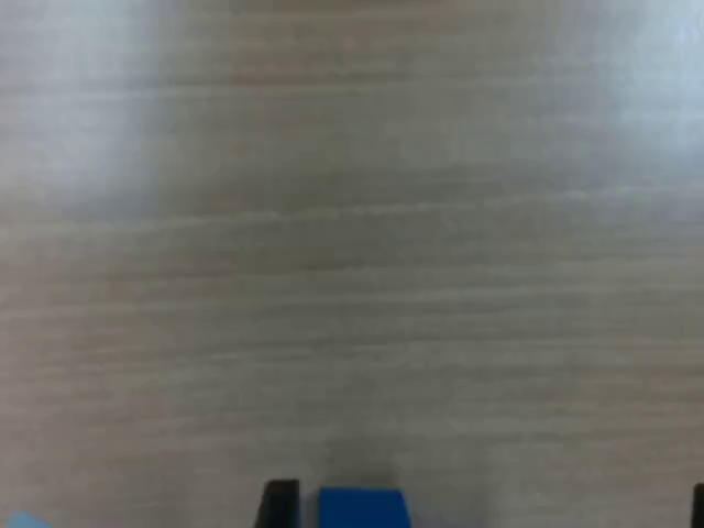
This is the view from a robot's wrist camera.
The actual distance between the point at (196, 172) and the point at (382, 424) is close to 0.092 meters.
The scene depth at the point at (22, 470) is 0.199 meters.
As the crow flies, the point at (392, 52) to the point at (22, 470) is 0.162 meters.
The direct distance between the point at (94, 498) and the point at (650, 157) works out to 0.192 meters.
